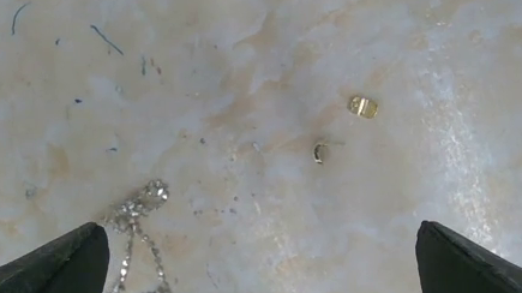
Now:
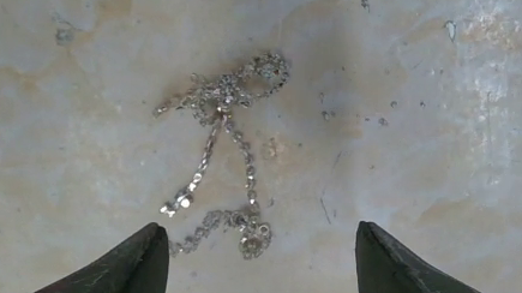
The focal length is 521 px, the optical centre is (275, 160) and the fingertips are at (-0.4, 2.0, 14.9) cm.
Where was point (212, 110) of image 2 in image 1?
[125, 223]
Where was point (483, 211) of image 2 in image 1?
[315, 260]
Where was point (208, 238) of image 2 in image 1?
out of view
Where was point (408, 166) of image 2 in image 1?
[256, 237]
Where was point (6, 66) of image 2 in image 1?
out of view
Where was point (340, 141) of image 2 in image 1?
[209, 229]
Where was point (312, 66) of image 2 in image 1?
[181, 184]
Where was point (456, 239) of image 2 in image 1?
[304, 284]
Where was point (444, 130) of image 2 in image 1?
[272, 208]
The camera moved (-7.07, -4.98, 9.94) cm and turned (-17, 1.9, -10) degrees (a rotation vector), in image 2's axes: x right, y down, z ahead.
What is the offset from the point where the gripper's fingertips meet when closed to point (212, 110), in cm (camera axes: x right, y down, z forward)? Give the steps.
Same point in image 1: (125, 223)
Lens distortion: small
Without the rotation = (125, 223) rotated by (17, -1.9, 10) degrees = (108, 38)
Disparity in x = 108 - 212 = -104 px
Pixels from centre = 108 - 275 = -167 px
Depth = (focal length · move right - pixels from centre · move ahead) / disparity = (521 · (-7.07) - (-167) · 9.94) / (-104) = (-3683.47 - (-1659.98)) / (-104) = -2023.49 / (-104) = 19.5 cm
Right of the camera = (x - centre x) · depth / focal length = (212 - 275) · 19.5 / 521 = -2.4 cm
Down from the camera = (y - centre y) · depth / focal length = (110 - 160) · 19.5 / 521 = -1.9 cm
From the fingertips = (right, down, depth) - fingertips = (-2.4, -1.9, 19.5) - (-0.4, 2.0, 14.9) = (-2.0, -3.9, 4.6) cm
Between the fingers? no
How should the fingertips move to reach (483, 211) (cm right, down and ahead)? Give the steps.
Same point in image 1: (315, 260)
Lens distortion: small
Without the rotation = (315, 260) rotated by (17, -1.9, 10) degrees = (293, 109)
Disparity in x = 293 - 483 = -190 px
Pixels from centre = 293 - 275 = 18 px
Depth = (focal length · move right - pixels from centre · move ahead) / disparity = (521 · (-7.07) - 18 · 9.94) / (-190) = (-3683.47 - 178.92) / (-190) = -3862.39 / (-190) = 20.3 cm
Right of the camera = (x - centre x) · depth / focal length = (483 - 275) · 20.3 / 521 = 8.1 cm
Down from the camera = (y - centre y) · depth / focal length = (211 - 160) · 20.3 / 521 = 2.0 cm
From the fingertips = (right, down, depth) - fingertips = (8.1, 2.0, 20.3) - (-0.4, 2.0, 14.9) = (8.5, 0.0, 5.4) cm
Between the fingers? no
